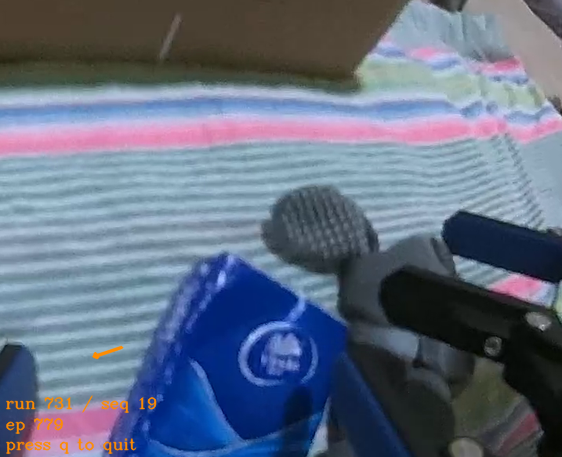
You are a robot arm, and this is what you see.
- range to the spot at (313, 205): 6.6 in
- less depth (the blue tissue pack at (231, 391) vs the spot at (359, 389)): the spot at (359, 389)
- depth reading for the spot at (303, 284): 6.6 in
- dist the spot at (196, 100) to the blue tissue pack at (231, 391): 4.6 in
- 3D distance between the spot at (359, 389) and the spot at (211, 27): 6.0 in
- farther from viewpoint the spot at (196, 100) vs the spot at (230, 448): the spot at (196, 100)
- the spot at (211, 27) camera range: 7.3 in
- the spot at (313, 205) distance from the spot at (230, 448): 3.4 in
